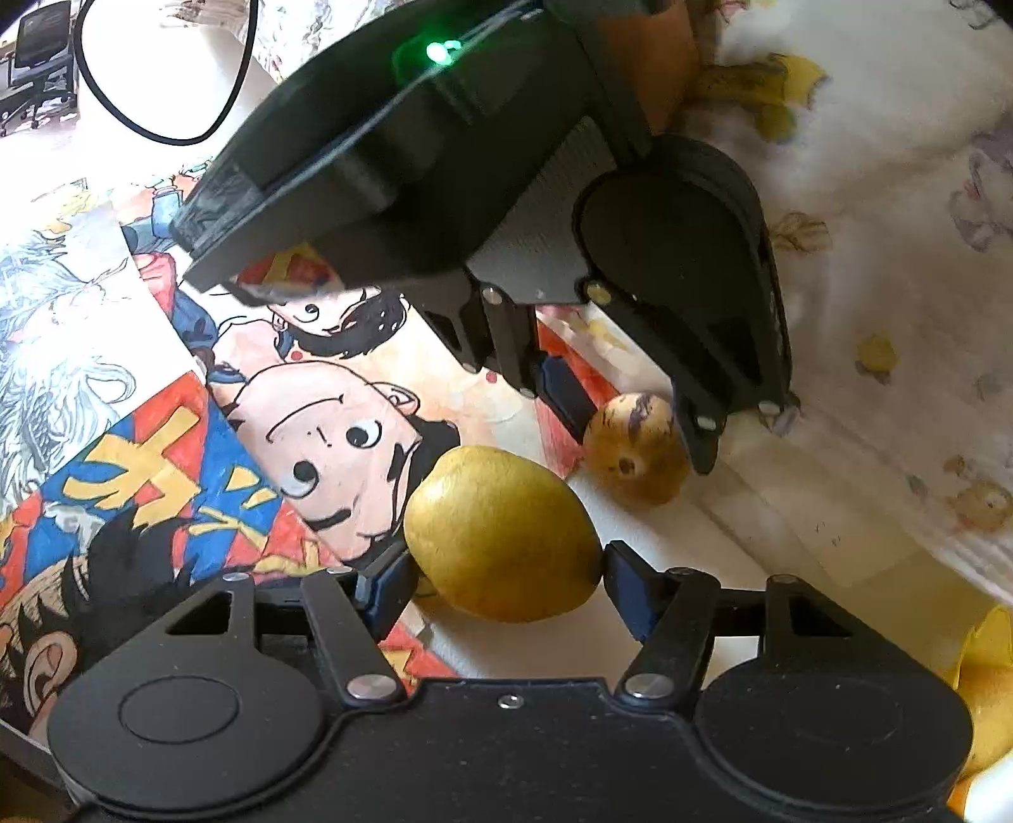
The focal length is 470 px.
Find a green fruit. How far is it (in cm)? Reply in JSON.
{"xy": [501, 535], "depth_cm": 11.8}
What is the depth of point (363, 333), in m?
0.23
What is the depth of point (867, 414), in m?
0.14
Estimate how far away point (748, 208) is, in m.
0.09
